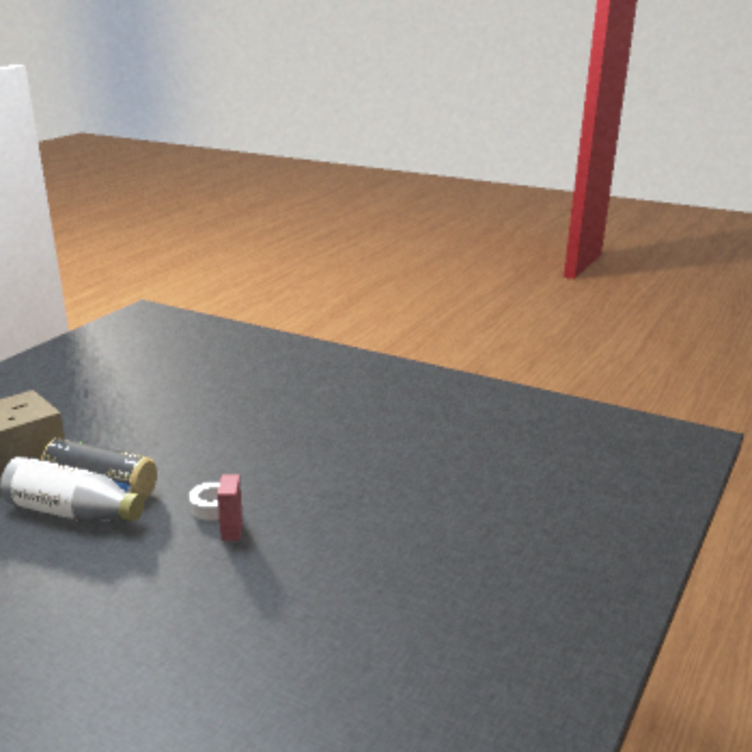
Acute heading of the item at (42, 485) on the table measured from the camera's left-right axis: 20 degrees
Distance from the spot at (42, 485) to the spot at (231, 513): 22.2 centimeters
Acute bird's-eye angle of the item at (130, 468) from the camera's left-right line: 21 degrees
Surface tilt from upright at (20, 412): 89 degrees
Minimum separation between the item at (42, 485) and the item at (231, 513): 9.0 centimeters
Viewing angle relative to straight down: 65 degrees
